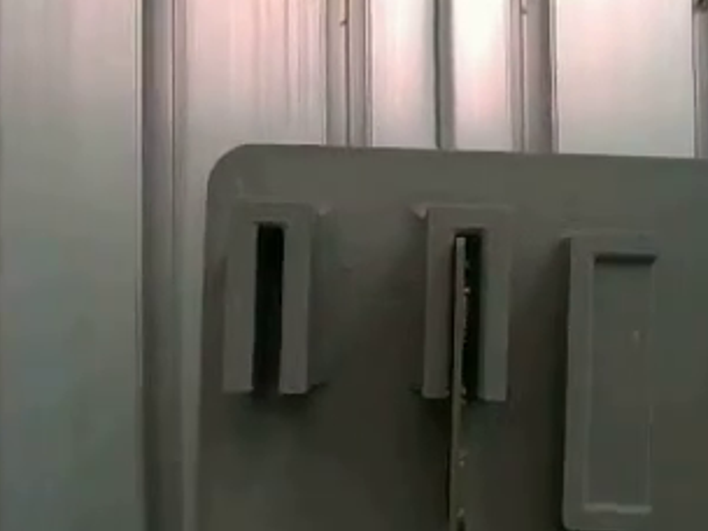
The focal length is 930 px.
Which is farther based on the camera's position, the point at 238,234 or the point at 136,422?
the point at 136,422

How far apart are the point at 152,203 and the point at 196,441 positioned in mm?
52

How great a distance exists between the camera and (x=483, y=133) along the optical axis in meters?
0.198

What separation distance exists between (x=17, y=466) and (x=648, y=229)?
141 mm

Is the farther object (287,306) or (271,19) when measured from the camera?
(271,19)

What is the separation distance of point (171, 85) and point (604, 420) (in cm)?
11.6

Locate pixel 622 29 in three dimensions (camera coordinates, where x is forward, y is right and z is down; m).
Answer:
(0.199, 0.058, -0.051)

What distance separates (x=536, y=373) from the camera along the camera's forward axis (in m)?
0.186

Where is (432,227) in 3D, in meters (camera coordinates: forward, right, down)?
(0.171, 0.015, -0.007)

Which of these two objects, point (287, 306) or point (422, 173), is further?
point (422, 173)

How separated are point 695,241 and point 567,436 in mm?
49

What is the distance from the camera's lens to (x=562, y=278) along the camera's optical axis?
184 millimetres

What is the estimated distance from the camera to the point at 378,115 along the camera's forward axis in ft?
0.653

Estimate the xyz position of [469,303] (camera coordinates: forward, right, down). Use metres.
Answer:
(0.170, 0.021, 0.007)

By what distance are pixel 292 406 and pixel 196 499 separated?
1.08 inches

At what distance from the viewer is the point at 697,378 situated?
0.186 m

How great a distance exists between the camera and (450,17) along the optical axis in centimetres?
20.1

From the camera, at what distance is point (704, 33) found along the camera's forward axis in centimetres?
20.1

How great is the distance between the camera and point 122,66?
0.202 meters

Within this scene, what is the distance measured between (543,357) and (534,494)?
0.028 metres

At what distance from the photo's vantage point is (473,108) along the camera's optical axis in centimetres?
19.9
